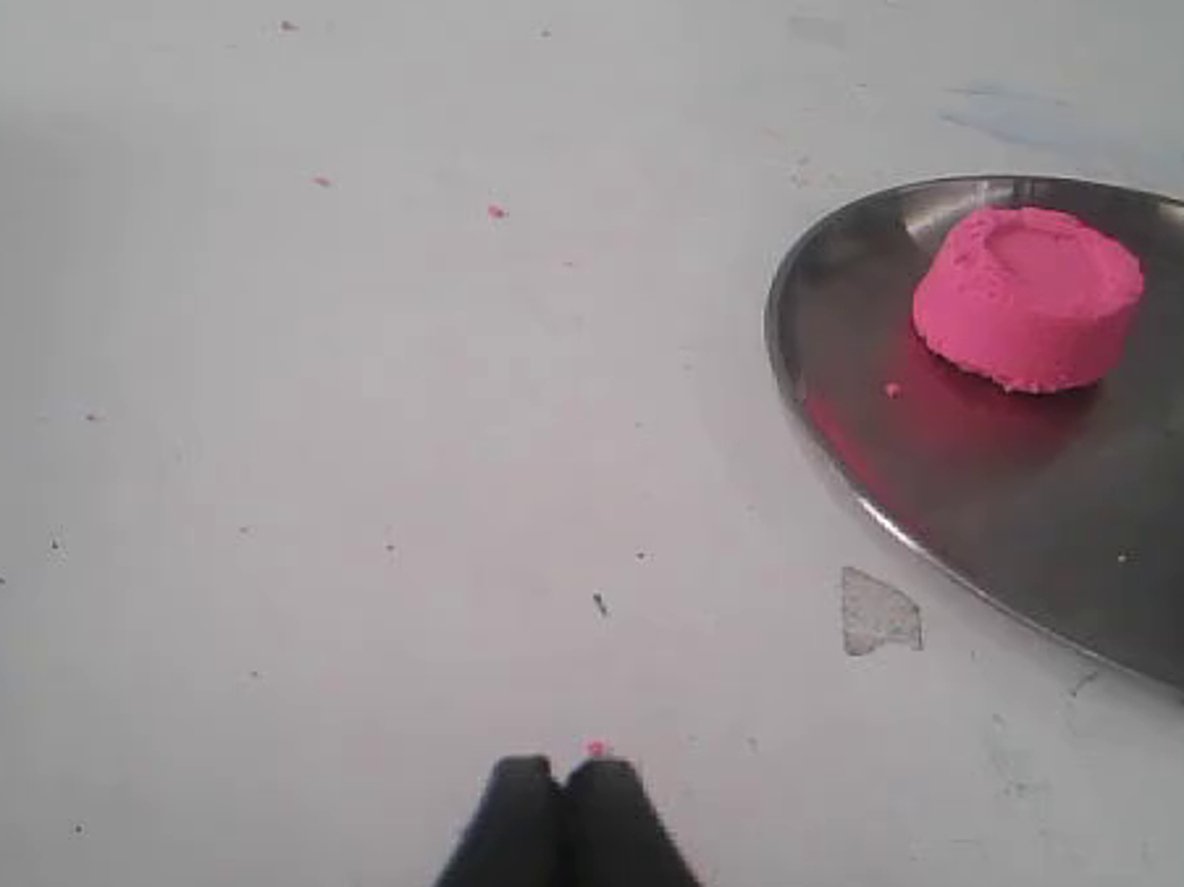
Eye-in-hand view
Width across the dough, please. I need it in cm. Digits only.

6

